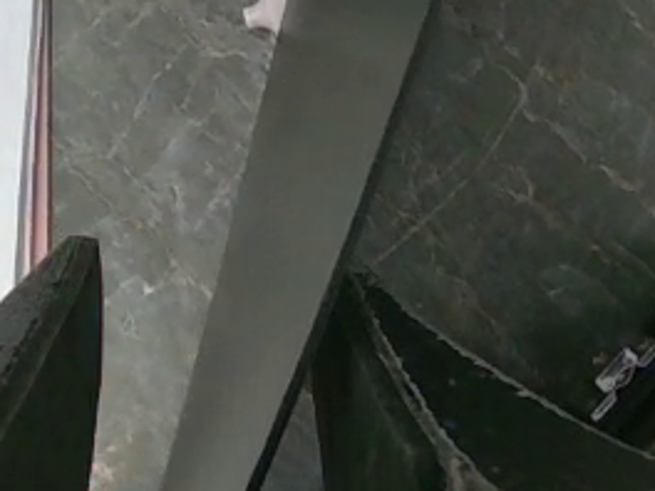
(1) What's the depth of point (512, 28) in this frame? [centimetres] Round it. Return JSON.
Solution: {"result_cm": 34}
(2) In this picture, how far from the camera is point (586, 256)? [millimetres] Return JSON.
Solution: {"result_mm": 339}
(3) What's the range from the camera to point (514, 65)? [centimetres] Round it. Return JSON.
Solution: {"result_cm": 34}
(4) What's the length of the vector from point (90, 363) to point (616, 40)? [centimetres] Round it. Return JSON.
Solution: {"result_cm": 25}
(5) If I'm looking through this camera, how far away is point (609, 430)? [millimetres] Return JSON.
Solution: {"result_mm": 304}
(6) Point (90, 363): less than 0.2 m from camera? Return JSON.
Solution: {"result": true}
